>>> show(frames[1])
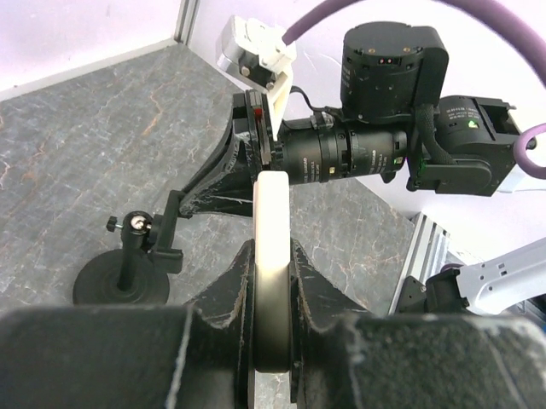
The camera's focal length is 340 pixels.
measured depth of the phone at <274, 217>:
12 centimeters
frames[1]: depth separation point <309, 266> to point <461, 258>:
66 centimeters
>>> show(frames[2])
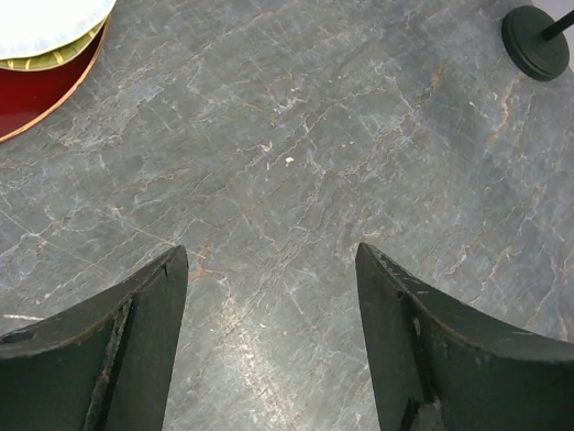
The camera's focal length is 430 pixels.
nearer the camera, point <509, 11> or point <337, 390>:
point <337, 390>
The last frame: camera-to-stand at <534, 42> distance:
58 centimeters
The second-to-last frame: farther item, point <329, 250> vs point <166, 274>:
point <329, 250>
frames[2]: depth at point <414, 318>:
9 centimeters
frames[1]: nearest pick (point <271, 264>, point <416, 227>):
point <271, 264>
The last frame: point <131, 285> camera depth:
11 centimeters
